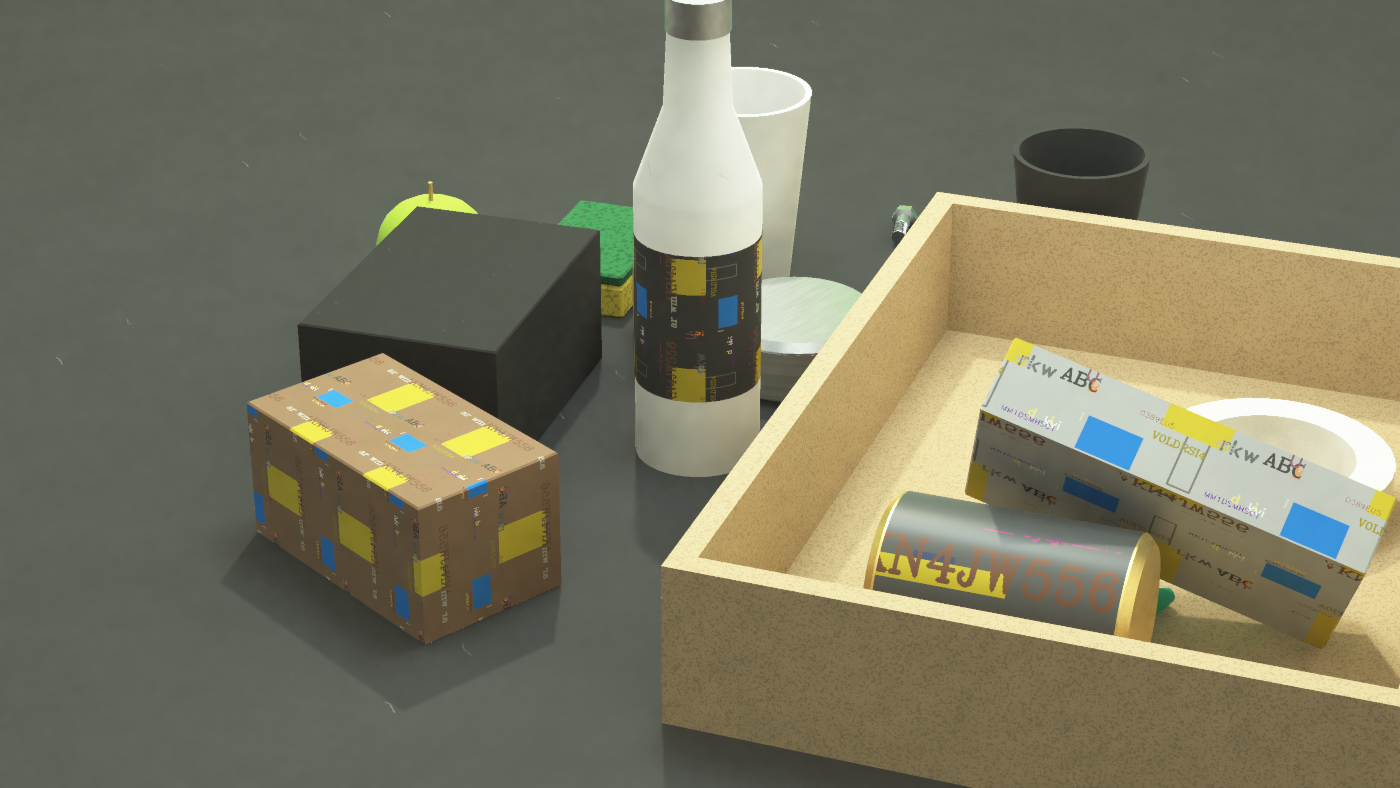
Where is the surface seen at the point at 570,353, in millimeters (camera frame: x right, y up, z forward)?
(-64, 20, 1421)

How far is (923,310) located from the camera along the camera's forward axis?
1.441 meters

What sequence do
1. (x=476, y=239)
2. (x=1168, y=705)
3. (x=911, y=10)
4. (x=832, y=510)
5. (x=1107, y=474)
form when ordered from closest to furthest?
(x=1168, y=705), (x=1107, y=474), (x=832, y=510), (x=476, y=239), (x=911, y=10)

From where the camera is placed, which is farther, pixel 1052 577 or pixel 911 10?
pixel 911 10

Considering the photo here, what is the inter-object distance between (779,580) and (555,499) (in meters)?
0.154

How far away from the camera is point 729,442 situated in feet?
4.454

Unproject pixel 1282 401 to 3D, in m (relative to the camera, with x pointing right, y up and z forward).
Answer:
(0.278, -0.004, 1.369)

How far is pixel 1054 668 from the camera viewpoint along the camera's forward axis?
1099 mm

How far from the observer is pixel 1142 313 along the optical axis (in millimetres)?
1453

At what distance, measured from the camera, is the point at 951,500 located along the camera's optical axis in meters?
1.189

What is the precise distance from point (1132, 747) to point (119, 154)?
84.6 centimetres

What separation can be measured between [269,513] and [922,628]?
0.340 meters

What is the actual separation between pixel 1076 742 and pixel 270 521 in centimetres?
39.8

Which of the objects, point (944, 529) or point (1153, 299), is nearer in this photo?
point (944, 529)

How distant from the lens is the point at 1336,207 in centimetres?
164.5

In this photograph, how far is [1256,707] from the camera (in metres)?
1.075

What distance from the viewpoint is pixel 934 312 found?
1464 mm
